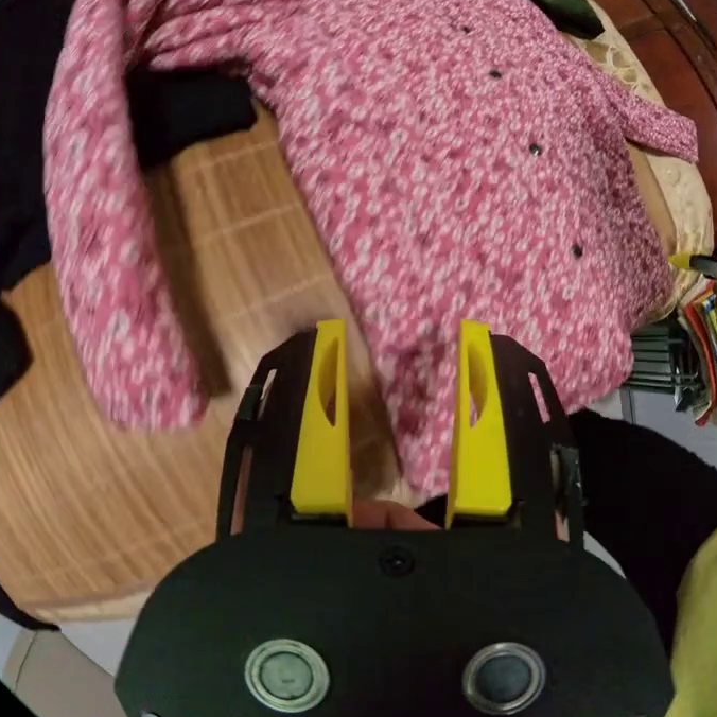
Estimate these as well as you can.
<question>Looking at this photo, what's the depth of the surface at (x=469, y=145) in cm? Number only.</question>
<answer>23.7</answer>
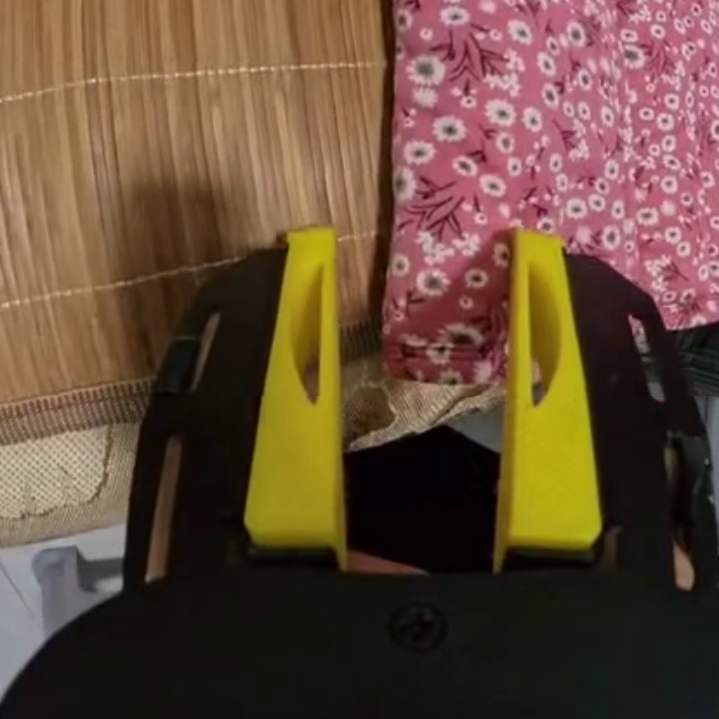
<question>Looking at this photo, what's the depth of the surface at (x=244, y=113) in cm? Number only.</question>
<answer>16.8</answer>
